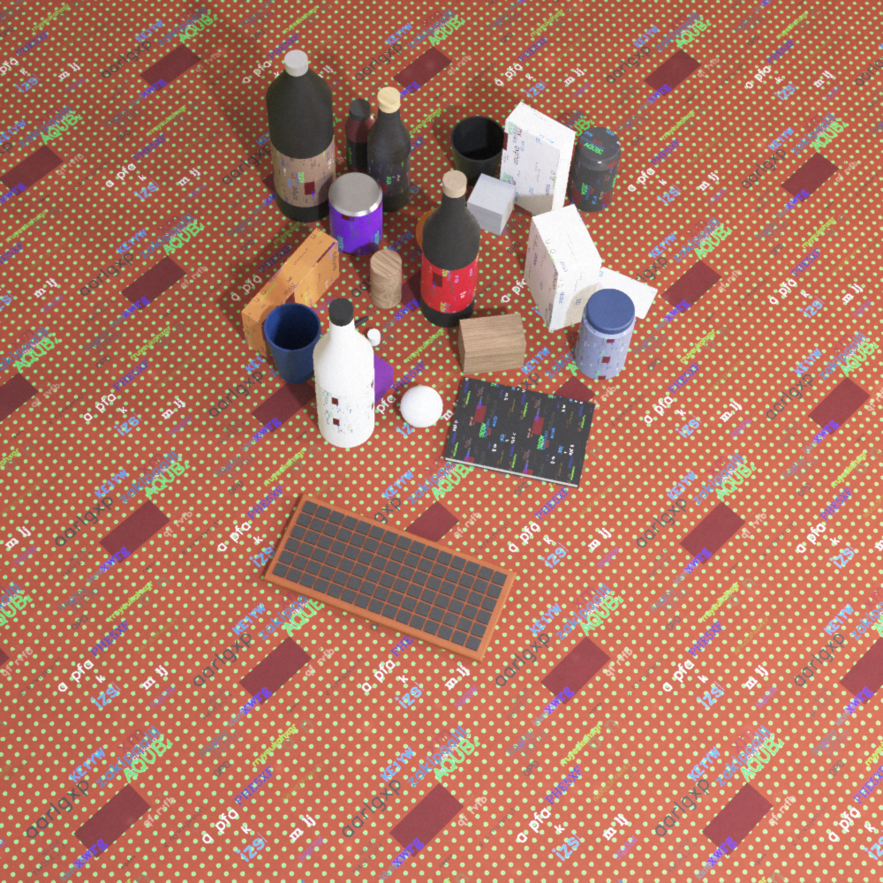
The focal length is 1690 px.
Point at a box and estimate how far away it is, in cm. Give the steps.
Location: (536, 159)
Edges: (503, 154), (569, 165)
Apparent size = √((569 − 503)² + (165 − 154)²) = 67 px
Physical size ≈ 9.8 cm
Depth = focal length × physical size ÷ apparent size = 1690 × 9.8 ÷ 67 = 247.2 cm
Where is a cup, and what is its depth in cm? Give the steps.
Location: (293, 335)
Edges: (284, 303), (309, 378)
Apparent size = √((309 − 284)² + (378 − 303)²) = 79 px
Physical size ≈ 11.1 cm
Depth = focal length × physical size ÷ apparent size = 1690 × 11.1 ÷ 79 = 237.5 cm
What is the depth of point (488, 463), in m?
2.265
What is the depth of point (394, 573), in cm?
218.5
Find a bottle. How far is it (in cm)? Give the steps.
Location: (344, 380)
Edges: (315, 373), (373, 371)
Apparent size = √((373 − 315)² + (373 − 371)²) = 58 px
Physical size ≈ 7.3 cm
Depth = focal length × physical size ÷ apparent size = 1690 × 7.3 ÷ 58 = 212.7 cm
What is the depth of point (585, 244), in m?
2.254
